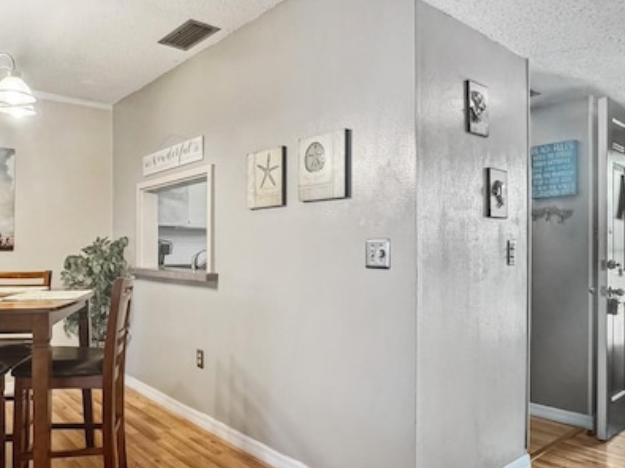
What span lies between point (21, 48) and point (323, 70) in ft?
7.01

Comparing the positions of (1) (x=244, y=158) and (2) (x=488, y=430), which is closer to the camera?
(2) (x=488, y=430)

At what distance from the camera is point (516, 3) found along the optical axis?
217cm

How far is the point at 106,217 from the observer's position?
4446 mm

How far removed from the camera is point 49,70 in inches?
141

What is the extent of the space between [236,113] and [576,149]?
2259mm

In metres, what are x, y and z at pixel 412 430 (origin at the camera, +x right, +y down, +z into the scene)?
(0.39, 0.79, 2.07)

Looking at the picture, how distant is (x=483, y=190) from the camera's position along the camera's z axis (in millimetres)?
2477

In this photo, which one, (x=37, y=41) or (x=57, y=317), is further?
(x=37, y=41)

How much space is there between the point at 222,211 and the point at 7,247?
208cm

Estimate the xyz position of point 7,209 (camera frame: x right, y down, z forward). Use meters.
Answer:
(-2.50, -0.20, 3.87)

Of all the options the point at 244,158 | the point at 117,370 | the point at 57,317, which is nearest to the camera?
the point at 57,317

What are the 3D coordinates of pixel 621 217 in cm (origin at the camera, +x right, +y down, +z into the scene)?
(192, -11, 338)

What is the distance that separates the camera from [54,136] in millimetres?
4149

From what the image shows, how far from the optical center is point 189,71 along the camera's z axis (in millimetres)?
3466

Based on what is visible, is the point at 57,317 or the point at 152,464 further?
the point at 152,464

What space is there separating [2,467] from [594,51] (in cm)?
342

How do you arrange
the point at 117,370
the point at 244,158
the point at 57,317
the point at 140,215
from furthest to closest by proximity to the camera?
the point at 140,215 > the point at 244,158 > the point at 117,370 > the point at 57,317

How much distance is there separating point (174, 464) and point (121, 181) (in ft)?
8.52

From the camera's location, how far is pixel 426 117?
83.7 inches

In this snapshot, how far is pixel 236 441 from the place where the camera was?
9.58 feet

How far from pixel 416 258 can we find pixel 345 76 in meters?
0.92

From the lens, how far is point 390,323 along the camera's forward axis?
2.15 metres
